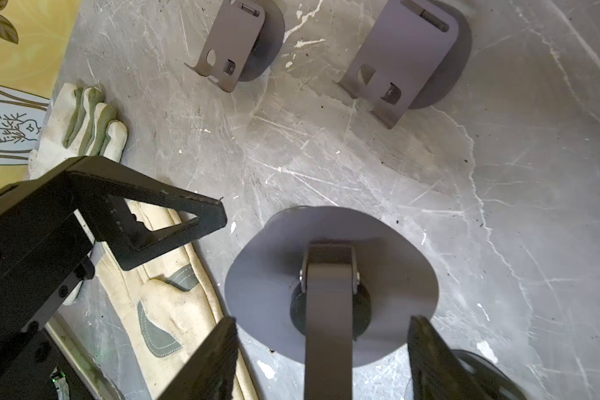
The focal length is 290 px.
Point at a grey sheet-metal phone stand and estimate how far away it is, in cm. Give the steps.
Location: (243, 41)
Edges: (213, 24), (273, 59)
Span in the image = √((273 - 213)² + (59 - 24)²) = 69 px
True span ≈ 7.0 cm
Depth = focal length · true span / span in the image = 290 · 7.0 / 69 = 29.4 cm
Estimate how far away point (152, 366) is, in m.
0.33
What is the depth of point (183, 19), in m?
0.34
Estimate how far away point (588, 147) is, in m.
0.19
